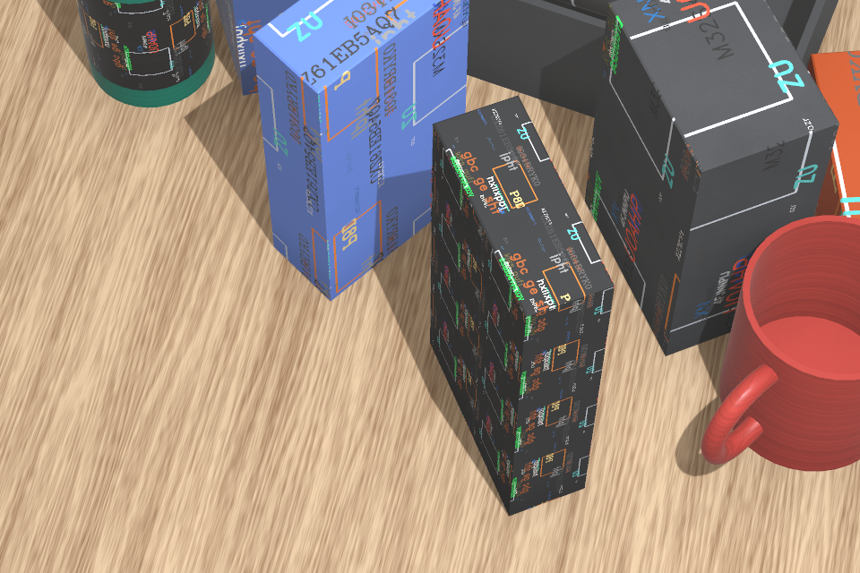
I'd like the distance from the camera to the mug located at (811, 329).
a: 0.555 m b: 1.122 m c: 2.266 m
b
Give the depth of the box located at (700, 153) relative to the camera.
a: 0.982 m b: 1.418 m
a
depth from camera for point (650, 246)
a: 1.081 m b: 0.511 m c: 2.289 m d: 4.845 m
a
